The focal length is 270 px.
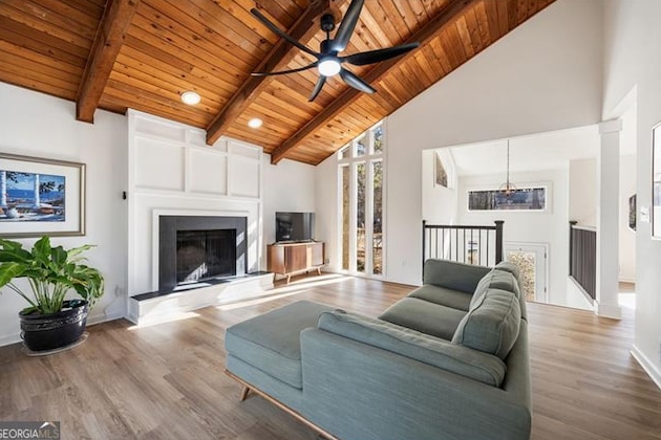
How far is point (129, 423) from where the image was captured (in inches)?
66.0

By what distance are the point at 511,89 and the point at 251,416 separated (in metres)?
5.08

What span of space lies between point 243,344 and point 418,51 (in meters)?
4.27

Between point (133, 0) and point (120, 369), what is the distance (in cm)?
304

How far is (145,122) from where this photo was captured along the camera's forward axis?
3608mm

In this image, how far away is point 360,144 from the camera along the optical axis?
593cm

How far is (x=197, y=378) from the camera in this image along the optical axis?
2.13 metres

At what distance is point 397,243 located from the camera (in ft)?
17.3

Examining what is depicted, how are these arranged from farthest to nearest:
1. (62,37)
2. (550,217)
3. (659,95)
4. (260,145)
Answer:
(550,217), (260,145), (62,37), (659,95)

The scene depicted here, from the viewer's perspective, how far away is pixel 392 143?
5289mm

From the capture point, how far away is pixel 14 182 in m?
2.74

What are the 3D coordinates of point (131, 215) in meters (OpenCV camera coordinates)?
(-2.49, -0.06, 3.43)

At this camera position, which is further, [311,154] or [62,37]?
[311,154]

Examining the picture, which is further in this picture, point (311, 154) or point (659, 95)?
point (311, 154)

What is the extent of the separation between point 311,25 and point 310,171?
3641 mm

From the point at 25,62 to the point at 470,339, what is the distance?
4.31m

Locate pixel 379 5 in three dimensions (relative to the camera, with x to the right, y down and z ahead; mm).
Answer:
(562, -2480, 3171)

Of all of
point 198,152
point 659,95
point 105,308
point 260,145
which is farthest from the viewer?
point 260,145

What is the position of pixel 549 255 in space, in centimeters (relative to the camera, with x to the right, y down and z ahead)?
(502, 80, 631)

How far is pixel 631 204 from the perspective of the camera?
478cm

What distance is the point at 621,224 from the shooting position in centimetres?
544

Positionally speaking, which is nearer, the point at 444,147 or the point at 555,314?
the point at 555,314

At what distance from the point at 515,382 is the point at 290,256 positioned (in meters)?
4.46
